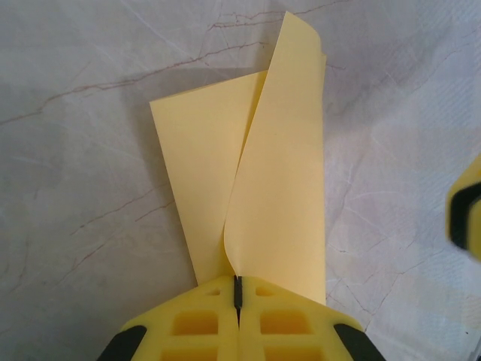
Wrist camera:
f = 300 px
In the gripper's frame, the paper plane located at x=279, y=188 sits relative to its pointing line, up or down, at 2.6 cm up.
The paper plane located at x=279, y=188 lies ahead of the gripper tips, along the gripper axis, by 2.2 cm.
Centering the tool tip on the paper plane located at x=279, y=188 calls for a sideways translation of 1.4 cm to the right.
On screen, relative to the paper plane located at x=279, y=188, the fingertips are lower.
